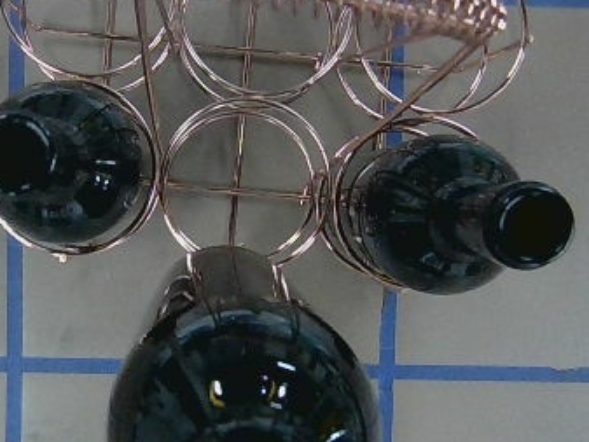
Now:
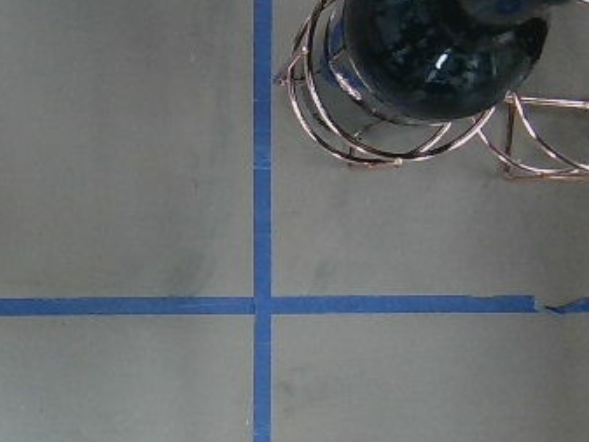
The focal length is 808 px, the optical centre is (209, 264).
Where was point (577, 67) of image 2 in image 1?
[291, 164]
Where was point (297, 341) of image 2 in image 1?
[45, 397]
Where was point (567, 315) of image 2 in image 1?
hidden
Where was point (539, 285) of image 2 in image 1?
hidden
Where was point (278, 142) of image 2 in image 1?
hidden
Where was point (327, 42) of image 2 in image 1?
hidden
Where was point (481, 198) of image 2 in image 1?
hidden
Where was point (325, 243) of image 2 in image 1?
[70, 311]
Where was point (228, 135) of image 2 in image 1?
out of view
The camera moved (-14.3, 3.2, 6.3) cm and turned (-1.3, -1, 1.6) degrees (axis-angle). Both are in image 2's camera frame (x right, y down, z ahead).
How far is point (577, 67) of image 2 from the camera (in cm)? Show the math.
Match in image 1: (291, 164)
Lens distortion: small
With the camera's turn undone = (291, 164) rotated by (1.3, 1, -1.6) degrees = (302, 143)
Shift in x = 302 - 577 = -275 px
Pixels from centre = 302 - 209 = 93 px
Depth = (focal length · move right - pixels from centre · move ahead) / shift = (808 · (-14.3) - 93 · 6.3) / (-275) = (-11554.4 - 585.9) / (-275) = -12140.3 / (-275) = 44.1 cm
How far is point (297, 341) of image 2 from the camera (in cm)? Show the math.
Match in image 1: (45, 397)
Lens distortion: small
With the camera's turn undone = (45, 397) rotated by (1.3, 1, -1.6) degrees = (64, 382)
Shift in x = 64 - 297 = -233 px
Pixels from centre = 64 - 209 = -145 px
Depth = (focal length · move right - pixels from centre · move ahead) / shift = (808 · (-14.3) - (-145) · 6.3) / (-233) = (-11554.4 - (-913.5)) / (-233) = -10640.9 / (-233) = 45.7 cm
